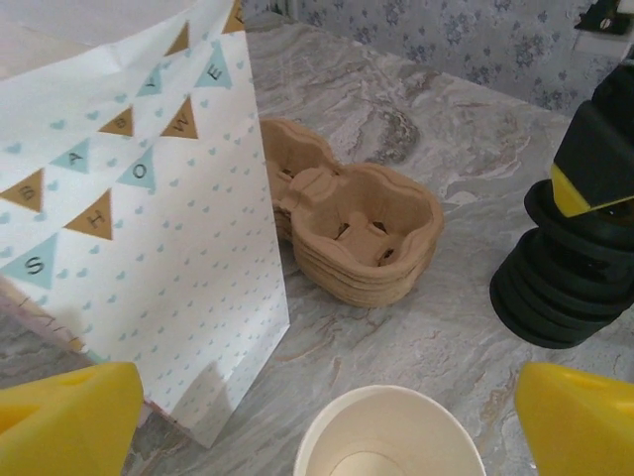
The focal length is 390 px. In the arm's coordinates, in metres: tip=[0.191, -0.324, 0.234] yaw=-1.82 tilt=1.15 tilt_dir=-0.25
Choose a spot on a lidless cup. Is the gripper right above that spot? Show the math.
Lidless cup: at (388, 436)
Going straight down, the gripper lands: below the picture
Error right in the picture ~ 0.040 m
Error up in the picture ~ 0.031 m
Picture right, in the arm's axes = (cos(yaw), sin(yaw)) = (cos(-1.82), sin(-1.82)) = (-0.247, -0.969)
Picture up, in the arm's axes = (-sin(yaw), cos(yaw)) = (0.969, -0.247)
Move = error right * picture right + error up * picture up = 0.040 * (-0.247, -0.969) + 0.031 * (0.969, -0.247) = (0.020, -0.046) m
Goal = tip + move = (0.191, -0.324) + (0.020, -0.046) = (0.211, -0.370) m
Distance to move = sqrt(0.020**2 + (-0.046)**2) = 0.050 m
Lined up (within 0.02 m)? 0.050 >= 0.02, so no
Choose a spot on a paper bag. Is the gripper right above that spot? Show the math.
Paper bag: at (130, 198)
Going straight down, the gripper lands: below the picture
Error right in the picture ~ -0.066 m
Error up in the picture ~ 0.063 m
Picture right, in the arm's axes = (cos(yaw), sin(yaw)) = (cos(-1.82), sin(-1.82)) = (-0.247, -0.969)
Picture up, in the arm's axes = (-sin(yaw), cos(yaw)) = (0.969, -0.247)
Move = error right * picture right + error up * picture up = -0.066 * (-0.247, -0.969) + 0.063 * (0.969, -0.247) = (0.077, 0.048) m
Goal = tip + move = (0.191, -0.324) + (0.077, 0.048) = (0.268, -0.276) m
Distance to move = sqrt(0.077**2 + 0.048**2) = 0.091 m
Lined up (within 0.02 m)? 0.091 >= 0.02, so no
